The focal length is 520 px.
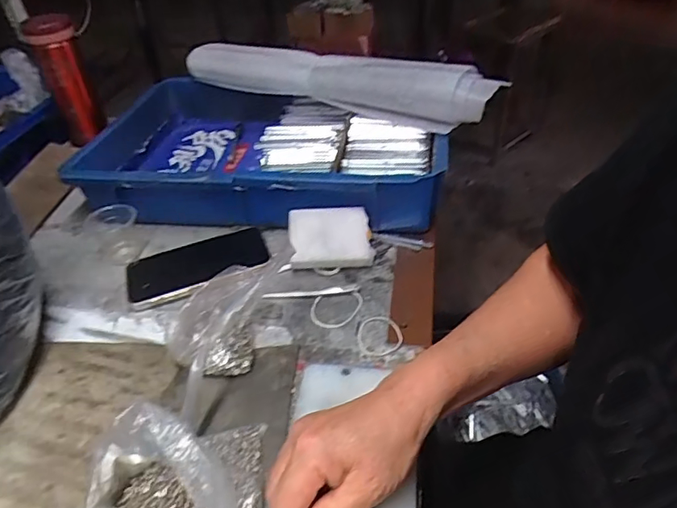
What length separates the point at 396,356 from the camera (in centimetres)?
43.5

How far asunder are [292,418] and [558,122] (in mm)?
1634

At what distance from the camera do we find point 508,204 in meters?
1.57

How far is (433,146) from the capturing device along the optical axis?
559 mm

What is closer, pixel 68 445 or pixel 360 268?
pixel 68 445

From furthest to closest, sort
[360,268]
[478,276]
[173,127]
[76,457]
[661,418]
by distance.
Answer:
[478,276]
[173,127]
[360,268]
[76,457]
[661,418]

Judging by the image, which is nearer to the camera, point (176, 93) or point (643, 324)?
point (643, 324)

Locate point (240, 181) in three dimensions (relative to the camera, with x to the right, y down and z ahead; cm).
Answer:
(-10.1, -7.5, 53.3)

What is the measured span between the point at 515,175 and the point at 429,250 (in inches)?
48.45

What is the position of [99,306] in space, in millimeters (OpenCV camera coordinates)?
(-235, 52, 512)

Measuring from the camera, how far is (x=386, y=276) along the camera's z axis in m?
0.51

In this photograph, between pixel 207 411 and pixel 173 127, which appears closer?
pixel 207 411

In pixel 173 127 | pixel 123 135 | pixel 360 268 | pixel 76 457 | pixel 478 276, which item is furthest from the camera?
pixel 478 276

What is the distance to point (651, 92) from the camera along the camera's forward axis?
173.2 cm

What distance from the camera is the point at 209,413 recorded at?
16.16 inches

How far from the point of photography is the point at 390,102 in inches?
22.72

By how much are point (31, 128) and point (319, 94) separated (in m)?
0.40

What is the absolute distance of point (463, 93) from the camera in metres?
0.53

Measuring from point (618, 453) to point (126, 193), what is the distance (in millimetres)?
500

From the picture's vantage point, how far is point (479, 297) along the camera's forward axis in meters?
1.34

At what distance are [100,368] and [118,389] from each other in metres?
0.03

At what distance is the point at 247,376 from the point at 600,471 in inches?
10.75

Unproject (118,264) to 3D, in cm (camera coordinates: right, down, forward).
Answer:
(-23.6, 1.2, 55.8)
